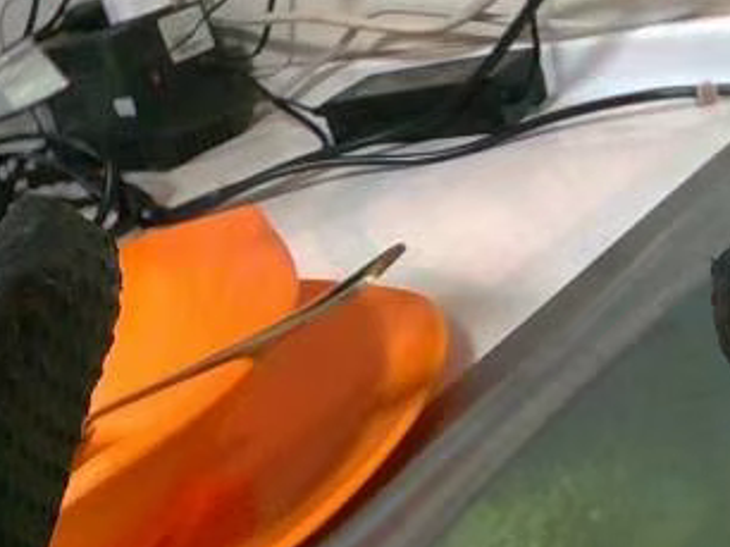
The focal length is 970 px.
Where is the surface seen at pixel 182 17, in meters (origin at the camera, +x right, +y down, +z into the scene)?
(-0.134, -0.189, 0.692)

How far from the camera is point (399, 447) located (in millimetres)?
280

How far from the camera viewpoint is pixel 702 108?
45.6 cm

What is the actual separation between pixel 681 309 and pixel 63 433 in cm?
27.3

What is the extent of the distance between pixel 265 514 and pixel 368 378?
5.9cm

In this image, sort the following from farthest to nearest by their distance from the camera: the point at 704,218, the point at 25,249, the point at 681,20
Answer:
the point at 681,20, the point at 704,218, the point at 25,249

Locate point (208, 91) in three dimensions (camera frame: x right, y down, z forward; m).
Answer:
(-0.117, -0.137, 0.709)

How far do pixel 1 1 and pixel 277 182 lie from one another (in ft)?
1.313

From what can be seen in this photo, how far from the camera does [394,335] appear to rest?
316mm

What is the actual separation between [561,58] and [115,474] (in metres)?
0.388

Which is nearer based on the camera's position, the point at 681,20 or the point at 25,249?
the point at 25,249

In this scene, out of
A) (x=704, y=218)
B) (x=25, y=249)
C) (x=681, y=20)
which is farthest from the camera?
(x=681, y=20)

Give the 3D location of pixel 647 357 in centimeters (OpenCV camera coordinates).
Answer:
(9.2, 2.7, 31.3)

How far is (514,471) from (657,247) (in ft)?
0.393

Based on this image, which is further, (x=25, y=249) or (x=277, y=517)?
(x=277, y=517)

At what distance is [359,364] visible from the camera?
0.310m

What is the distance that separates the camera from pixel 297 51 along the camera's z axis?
27.75 inches

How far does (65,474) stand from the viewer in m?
0.087

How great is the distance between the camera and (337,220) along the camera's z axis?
0.492 meters

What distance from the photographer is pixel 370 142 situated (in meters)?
0.558

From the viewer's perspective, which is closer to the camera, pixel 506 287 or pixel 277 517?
pixel 277 517

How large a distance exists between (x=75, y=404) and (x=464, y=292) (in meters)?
0.288

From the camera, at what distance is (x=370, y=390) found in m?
0.293
